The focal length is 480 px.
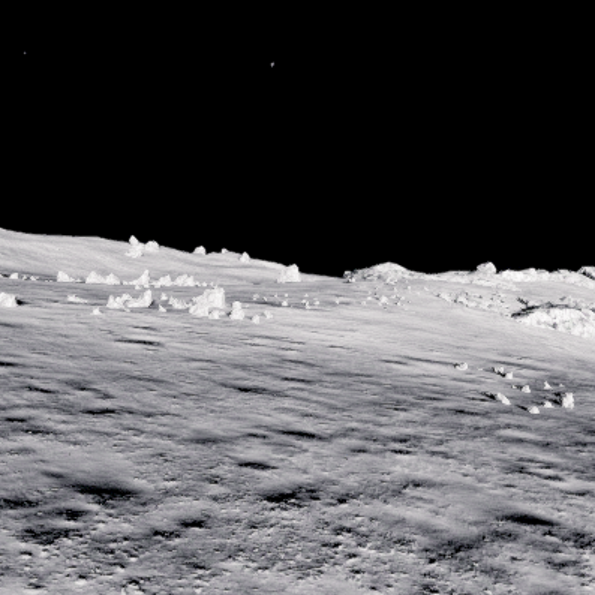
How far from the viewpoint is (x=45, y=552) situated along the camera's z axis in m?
4.70

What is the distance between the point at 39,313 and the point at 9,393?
38.9 feet

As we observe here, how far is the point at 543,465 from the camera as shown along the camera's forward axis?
992 centimetres

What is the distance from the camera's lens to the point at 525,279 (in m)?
71.6

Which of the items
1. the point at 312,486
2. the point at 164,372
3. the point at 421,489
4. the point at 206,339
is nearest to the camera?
the point at 312,486

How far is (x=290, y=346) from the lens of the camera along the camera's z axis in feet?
64.4

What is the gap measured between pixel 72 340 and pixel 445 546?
1288cm

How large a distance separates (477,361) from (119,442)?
18679 mm

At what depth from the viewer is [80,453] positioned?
7.06 metres

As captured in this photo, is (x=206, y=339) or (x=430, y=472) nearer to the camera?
(x=430, y=472)

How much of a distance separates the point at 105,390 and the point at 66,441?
120 inches

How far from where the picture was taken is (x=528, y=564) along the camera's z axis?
19.7 ft

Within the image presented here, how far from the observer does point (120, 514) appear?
5.59 m

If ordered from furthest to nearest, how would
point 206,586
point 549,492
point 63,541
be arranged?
point 549,492 → point 63,541 → point 206,586

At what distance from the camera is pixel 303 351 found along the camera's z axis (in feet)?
62.6

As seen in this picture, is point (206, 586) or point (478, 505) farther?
point (478, 505)

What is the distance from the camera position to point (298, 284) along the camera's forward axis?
161 ft

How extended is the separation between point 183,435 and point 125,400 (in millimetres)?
2101

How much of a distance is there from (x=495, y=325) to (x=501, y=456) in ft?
104

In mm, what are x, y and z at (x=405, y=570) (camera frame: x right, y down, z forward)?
(1132, 2851, 5432)

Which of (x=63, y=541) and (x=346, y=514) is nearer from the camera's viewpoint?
(x=63, y=541)

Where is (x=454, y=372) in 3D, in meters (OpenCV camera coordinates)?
(6.11, 2.84, 19.24)

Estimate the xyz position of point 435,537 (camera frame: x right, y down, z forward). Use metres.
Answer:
(1.68, 2.91, 6.27)
